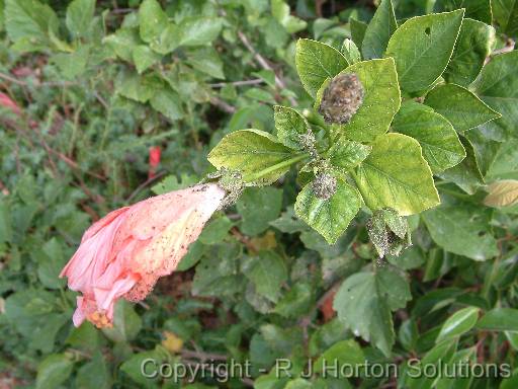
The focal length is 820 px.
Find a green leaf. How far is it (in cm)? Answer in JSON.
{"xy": [253, 156], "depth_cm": 32.5}
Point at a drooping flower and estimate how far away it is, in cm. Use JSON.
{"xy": [137, 248], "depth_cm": 30.3}
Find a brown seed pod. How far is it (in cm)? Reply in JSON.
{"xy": [342, 98], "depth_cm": 29.3}
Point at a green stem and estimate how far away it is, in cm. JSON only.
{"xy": [274, 168], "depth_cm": 31.8}
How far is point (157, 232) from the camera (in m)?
0.31
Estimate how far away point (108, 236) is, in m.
0.31
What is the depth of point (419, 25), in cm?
32.5
